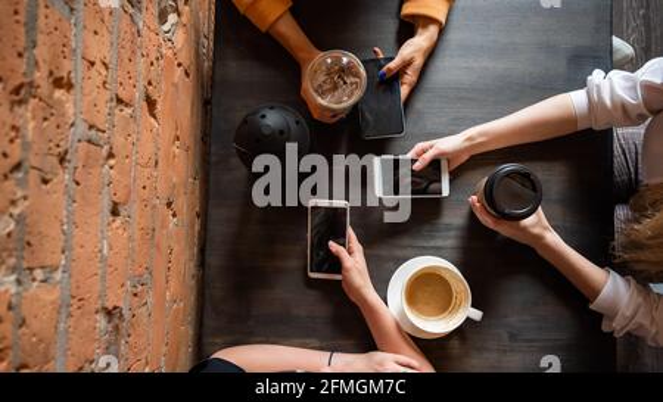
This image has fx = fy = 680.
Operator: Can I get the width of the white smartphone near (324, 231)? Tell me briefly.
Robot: My estimate is 2.7 inches.
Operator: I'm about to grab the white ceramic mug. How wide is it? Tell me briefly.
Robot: 4.4 inches or so.
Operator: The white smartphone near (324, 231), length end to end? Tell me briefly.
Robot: About 5.4 inches, I think.
